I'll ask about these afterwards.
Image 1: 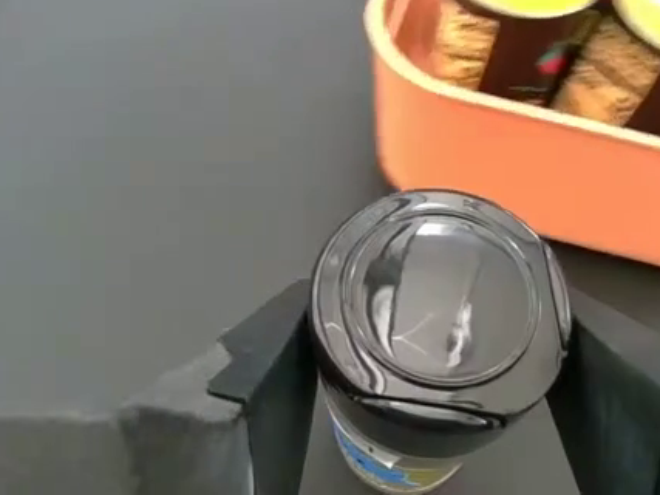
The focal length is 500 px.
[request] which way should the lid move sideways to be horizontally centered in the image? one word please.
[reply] left
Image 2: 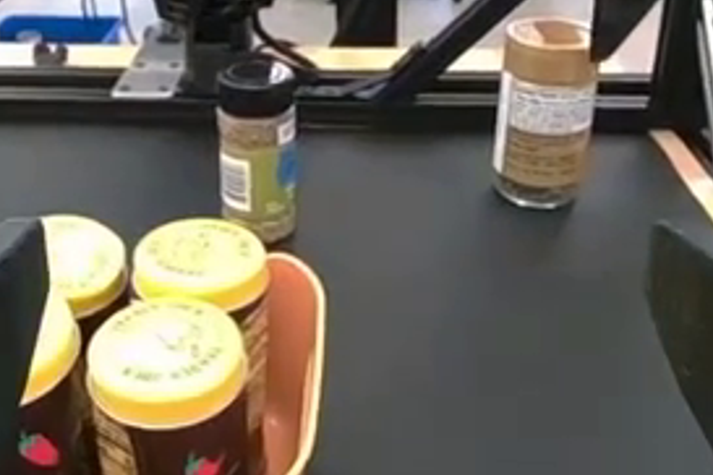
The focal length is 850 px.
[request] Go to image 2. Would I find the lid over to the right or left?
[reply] left
